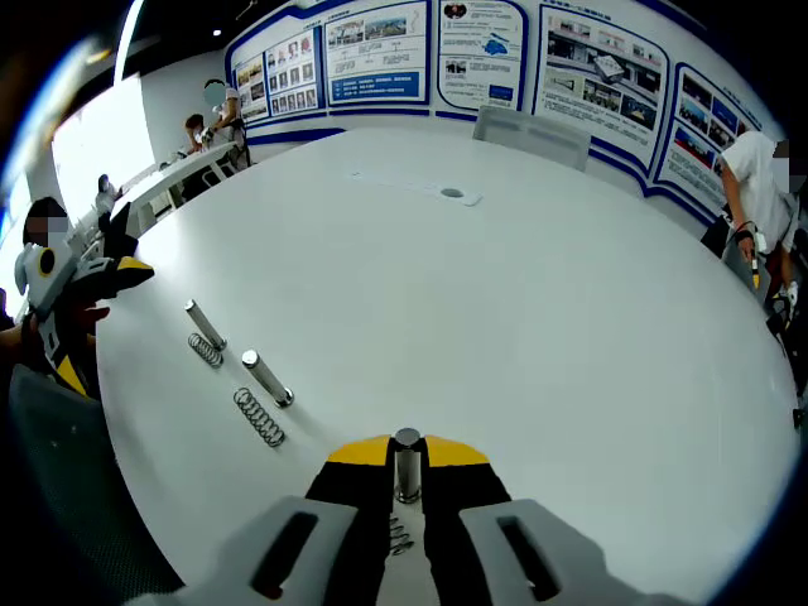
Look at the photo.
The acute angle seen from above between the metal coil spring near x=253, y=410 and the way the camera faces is 53 deg.
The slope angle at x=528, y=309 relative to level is 0 deg.
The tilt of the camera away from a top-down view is 44 deg.
